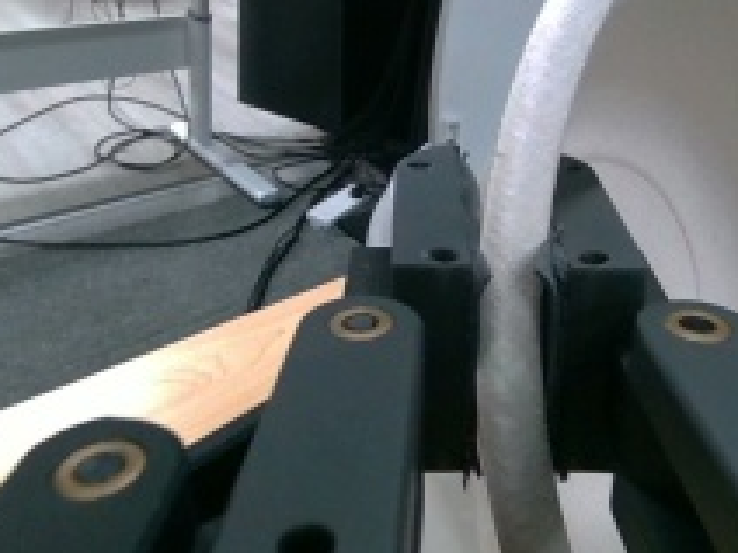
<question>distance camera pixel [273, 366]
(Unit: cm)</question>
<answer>approximately 57.5 centimeters</answer>
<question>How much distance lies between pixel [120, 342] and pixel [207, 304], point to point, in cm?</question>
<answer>approximately 19.6 centimeters</answer>
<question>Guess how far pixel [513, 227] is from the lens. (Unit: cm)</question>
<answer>approximately 8.9 centimeters</answer>
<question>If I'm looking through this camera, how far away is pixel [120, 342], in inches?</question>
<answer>approximately 59.1 inches</answer>
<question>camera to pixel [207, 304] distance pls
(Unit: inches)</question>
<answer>approximately 64.0 inches</answer>
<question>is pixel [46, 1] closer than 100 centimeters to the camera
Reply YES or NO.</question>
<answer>NO</answer>
